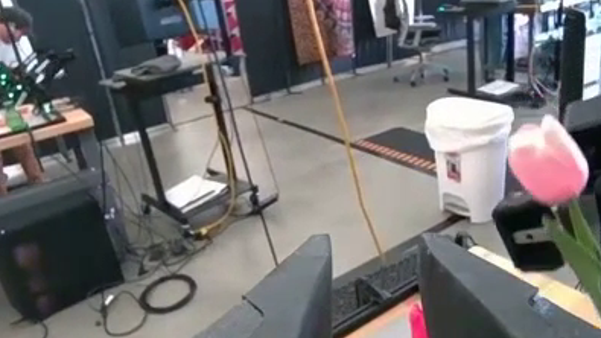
nearest to cam (the surface at column 242, row 197|the surface at column 493, row 160) = the surface at column 493, row 160
lens-to-surface at column 165, row 195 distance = 10.2 ft
depth of the surface at column 99, row 229 = 8.1 ft
distance the surface at column 165, row 195 to the surface at column 242, row 197 = 1.5 ft
the surface at column 31, row 63 vs the surface at column 314, row 274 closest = the surface at column 314, row 274
measured distance the surface at column 99, row 229 to the surface at column 250, row 311 = 8.5 ft
straight-line distance the surface at column 31, row 63 to the surface at column 493, row 160 = 8.2 ft
